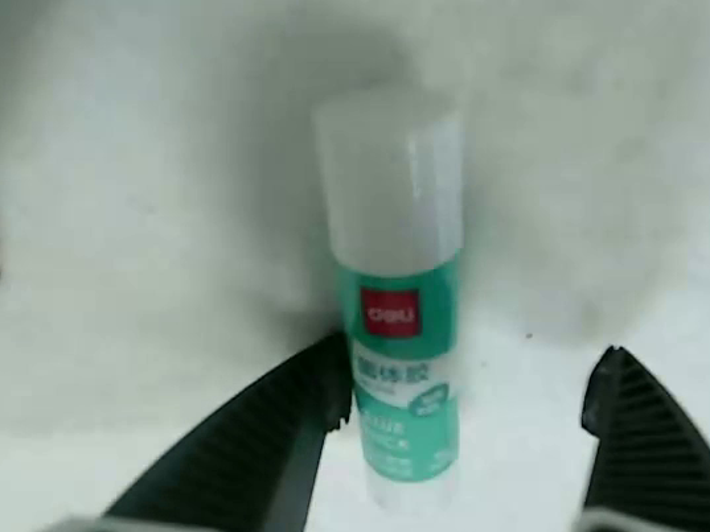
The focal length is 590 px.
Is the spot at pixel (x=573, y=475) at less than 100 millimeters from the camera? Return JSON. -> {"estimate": false}
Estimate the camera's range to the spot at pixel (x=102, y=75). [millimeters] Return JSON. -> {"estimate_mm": 108}
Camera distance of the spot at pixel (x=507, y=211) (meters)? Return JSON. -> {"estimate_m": 0.117}
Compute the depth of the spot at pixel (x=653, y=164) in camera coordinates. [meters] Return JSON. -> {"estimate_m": 0.115}
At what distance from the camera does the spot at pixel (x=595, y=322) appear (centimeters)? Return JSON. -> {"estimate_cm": 13.9}
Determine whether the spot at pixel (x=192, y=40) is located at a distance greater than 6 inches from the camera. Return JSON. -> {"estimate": false}
